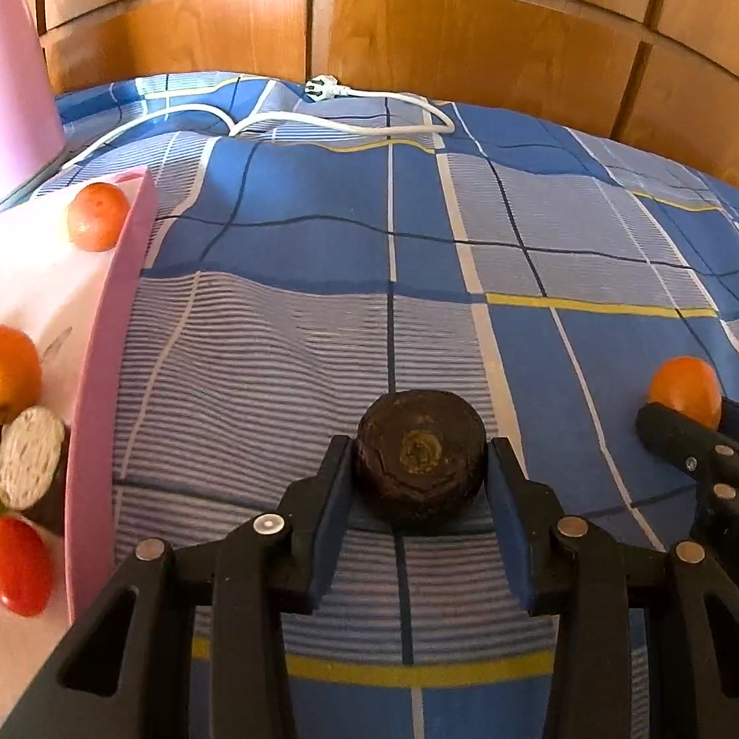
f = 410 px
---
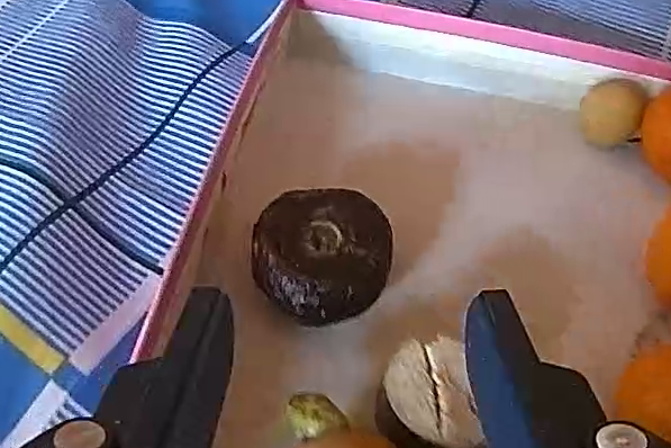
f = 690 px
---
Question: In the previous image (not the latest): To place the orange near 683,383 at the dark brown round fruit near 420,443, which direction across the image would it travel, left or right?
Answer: Left

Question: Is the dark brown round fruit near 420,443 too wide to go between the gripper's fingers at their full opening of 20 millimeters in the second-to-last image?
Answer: Yes

